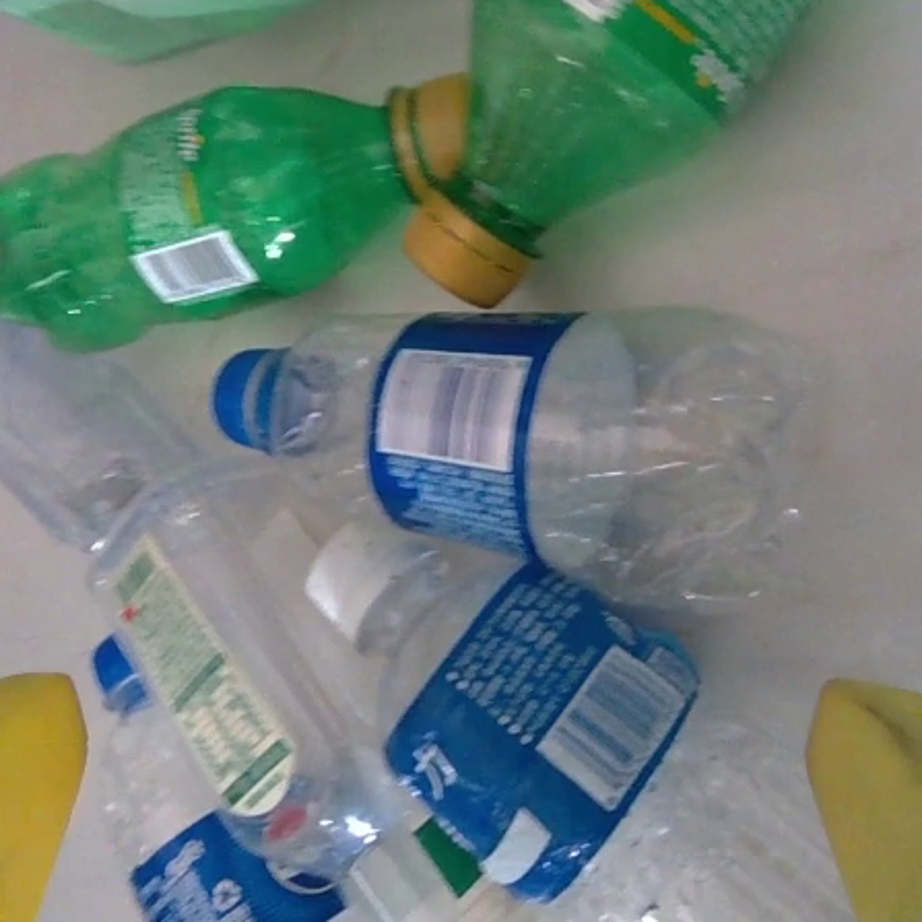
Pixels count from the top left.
In a mirrored copy of the camera image, which side of the green bottle near (236, 199) would the yellow cap near (477, 267) appear on: left or right? Answer: left
If a robot sorting these two by position mixed up its rule and ordered them left-to-right instead of right-to-left, which comes first, the green bottle near (236, 199) or the yellow cap near (477, 267)? Answer: the green bottle
